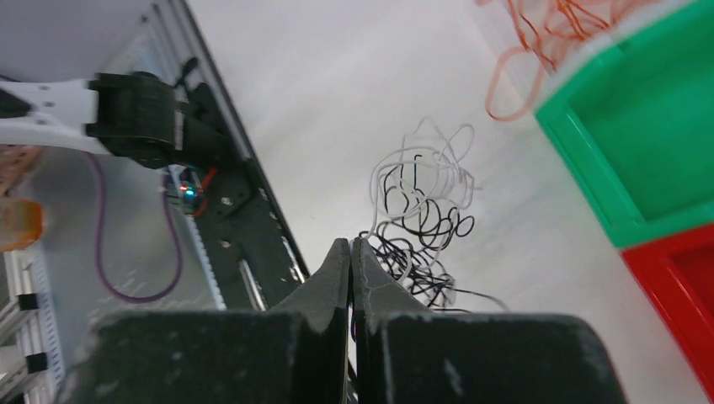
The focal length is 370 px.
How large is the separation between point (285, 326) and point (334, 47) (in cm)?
43.6

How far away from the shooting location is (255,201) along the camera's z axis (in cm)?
44.3

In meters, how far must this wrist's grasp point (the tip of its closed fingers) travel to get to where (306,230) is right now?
0.264

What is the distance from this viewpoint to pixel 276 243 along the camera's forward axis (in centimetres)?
42.1

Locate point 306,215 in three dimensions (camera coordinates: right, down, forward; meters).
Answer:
(-0.054, 0.013, 0.411)

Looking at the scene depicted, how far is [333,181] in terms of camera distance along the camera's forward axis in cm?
40.1

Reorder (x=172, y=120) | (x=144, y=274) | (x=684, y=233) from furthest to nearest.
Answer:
(x=144, y=274) > (x=172, y=120) > (x=684, y=233)

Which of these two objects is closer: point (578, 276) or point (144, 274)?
point (578, 276)

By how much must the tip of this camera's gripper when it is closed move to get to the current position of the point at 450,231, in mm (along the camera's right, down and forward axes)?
(90, 10, 188)

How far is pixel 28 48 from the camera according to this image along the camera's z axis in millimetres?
573

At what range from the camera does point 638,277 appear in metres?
0.246

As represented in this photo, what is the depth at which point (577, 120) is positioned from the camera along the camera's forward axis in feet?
0.865

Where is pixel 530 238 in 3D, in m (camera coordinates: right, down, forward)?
(0.148, 0.030, 0.308)

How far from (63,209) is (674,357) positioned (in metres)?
0.836

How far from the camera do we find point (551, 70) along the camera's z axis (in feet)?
0.939

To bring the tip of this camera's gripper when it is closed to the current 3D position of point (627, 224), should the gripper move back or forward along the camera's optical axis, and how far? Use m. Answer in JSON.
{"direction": "forward", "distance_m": 0.095}

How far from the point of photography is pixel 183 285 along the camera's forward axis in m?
0.478

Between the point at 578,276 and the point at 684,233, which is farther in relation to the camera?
the point at 578,276

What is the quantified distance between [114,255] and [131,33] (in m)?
0.374

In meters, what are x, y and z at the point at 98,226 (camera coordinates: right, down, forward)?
(-0.412, 0.038, 0.581)

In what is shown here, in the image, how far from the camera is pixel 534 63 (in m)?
0.285

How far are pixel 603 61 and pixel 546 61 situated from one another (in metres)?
0.061

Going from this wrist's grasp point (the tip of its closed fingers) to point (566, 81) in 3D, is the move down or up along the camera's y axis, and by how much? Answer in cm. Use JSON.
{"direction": "up", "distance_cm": 10.4}

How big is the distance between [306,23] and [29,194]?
0.649 m

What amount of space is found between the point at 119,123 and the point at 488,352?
0.407m

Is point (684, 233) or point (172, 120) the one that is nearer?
point (684, 233)

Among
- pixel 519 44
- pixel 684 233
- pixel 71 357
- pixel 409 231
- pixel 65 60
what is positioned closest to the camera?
pixel 684 233
